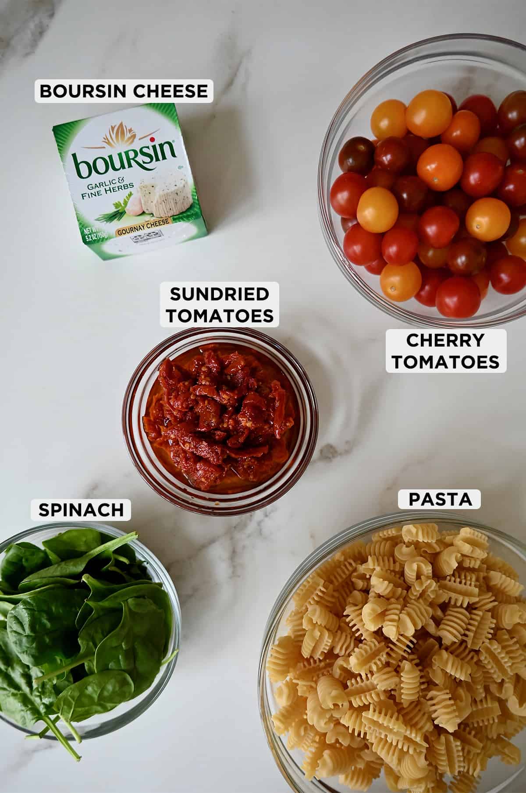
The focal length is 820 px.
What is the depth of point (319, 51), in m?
0.562
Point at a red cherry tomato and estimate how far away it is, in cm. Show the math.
Location: (458, 297)
Edges: (436, 298), (480, 296)
Size in pixels = √((480 − 436)² + (298 − 296)²) = 44 px
True size ≈ 2.6 cm
Distance = focal length × true size ÷ size in pixels = 820 × 2.6 ÷ 44 = 48.5 cm
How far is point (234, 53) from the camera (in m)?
0.566
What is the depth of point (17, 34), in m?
0.574
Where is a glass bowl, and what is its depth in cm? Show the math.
Location: (184, 488)
Edges: (122, 423), (317, 426)
Size in pixels = √((317 − 122)² + (426 − 423)²) = 195 px
True size ≈ 13.1 cm
Distance = focal length × true size ÷ size in pixels = 820 × 13.1 ÷ 195 = 55.1 cm
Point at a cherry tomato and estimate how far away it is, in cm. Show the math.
Location: (440, 167)
Edges: (434, 189), (446, 143)
Size in pixels = √((446 − 434)² + (189 − 143)²) = 48 px
True size ≈ 2.8 cm
Distance = focal length × true size ÷ size in pixels = 820 × 2.8 ÷ 48 = 47.8 cm
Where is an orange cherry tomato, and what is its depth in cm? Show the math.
Location: (428, 113)
Edges: (411, 132), (446, 96)
Size in pixels = √((446 − 411)² + (132 − 96)²) = 50 px
True size ≈ 3.0 cm
Distance = focal length × true size ÷ size in pixels = 820 × 3.0 ÷ 50 = 49.2 cm
